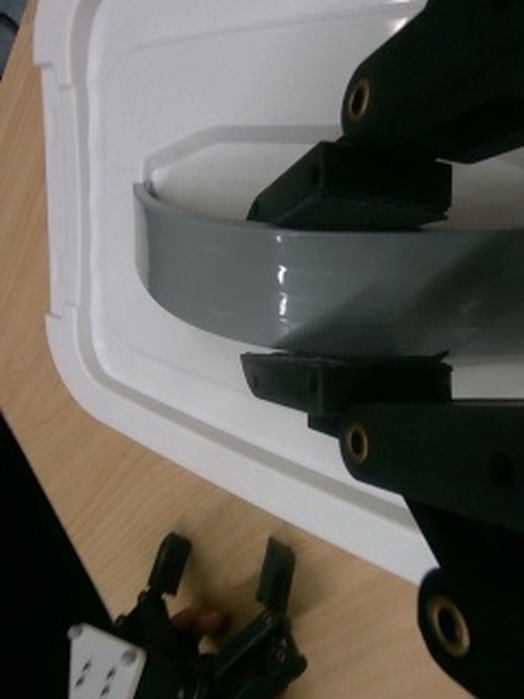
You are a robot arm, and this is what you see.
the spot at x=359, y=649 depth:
29.0 cm
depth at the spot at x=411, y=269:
8.9 cm
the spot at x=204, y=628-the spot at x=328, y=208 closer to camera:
the spot at x=328, y=208
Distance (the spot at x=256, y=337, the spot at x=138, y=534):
34.4 cm
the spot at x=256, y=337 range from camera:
10.7 cm
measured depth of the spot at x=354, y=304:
9.4 cm
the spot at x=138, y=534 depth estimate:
39.6 cm
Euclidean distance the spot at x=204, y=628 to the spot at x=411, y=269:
33.1 cm
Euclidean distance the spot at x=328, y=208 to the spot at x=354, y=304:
2.1 cm
